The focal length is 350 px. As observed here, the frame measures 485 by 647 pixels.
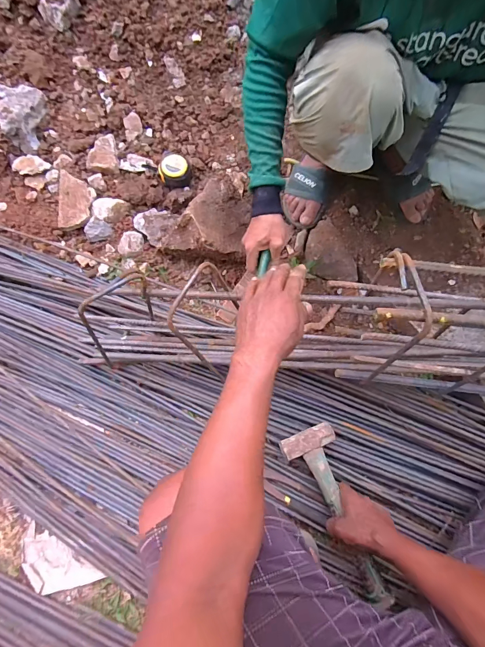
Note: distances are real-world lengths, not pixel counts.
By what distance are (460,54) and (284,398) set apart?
64.3 cm

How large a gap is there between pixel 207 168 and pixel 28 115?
1.418 feet

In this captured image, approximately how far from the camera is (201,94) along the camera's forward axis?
86.8 centimetres

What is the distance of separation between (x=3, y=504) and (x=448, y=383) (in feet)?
2.740

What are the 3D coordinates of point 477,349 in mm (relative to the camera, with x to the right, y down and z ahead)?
(313, 34, 460)

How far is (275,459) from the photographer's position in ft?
2.176

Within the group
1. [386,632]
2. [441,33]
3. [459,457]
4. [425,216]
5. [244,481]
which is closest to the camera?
[244,481]

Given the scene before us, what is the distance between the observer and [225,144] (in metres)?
0.872

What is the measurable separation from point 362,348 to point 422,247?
367 mm

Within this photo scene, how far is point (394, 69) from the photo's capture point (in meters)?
0.445

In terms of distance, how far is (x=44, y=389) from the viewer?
2.361ft

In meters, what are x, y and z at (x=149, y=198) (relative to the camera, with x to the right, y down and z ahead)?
(-0.227, -0.303, 0.840)

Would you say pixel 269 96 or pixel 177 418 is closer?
pixel 269 96

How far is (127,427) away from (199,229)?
43.1cm

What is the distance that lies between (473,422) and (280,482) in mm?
385

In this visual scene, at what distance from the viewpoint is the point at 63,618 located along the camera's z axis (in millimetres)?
581

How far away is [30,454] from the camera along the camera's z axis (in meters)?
0.658

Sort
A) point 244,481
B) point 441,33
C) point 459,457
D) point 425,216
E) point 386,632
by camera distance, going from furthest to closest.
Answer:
1. point 425,216
2. point 459,457
3. point 441,33
4. point 386,632
5. point 244,481

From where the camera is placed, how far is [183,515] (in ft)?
0.946

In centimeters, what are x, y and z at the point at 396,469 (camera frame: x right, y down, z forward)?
(29.4, 27.9, 66.2)

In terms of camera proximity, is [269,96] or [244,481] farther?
[269,96]

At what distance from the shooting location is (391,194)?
838mm
